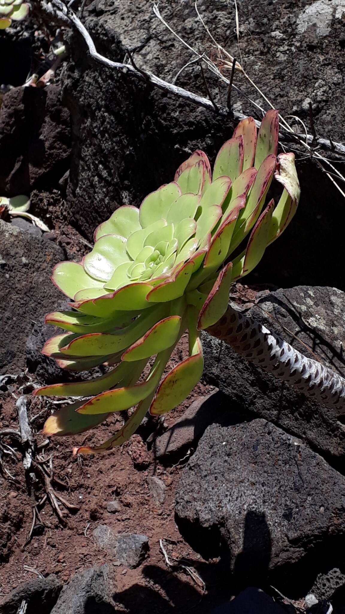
Let me know whether the lava rock at (x=122, y=546) exceeds 4 centimetres in width.
Nope.
How long is the lava rock at (x=122, y=546) from one end to the other (centimetres)? A rough figure will do.
4 centimetres.
longest dimension the aeonium rosette at (x=165, y=280)
Give it in centimetres. A rough figure will do.
22 centimetres.
Please compare the aeonium rosette at (x=165, y=280) and the lava rock at (x=122, y=546) and say which is nearer to the camera.
The aeonium rosette.
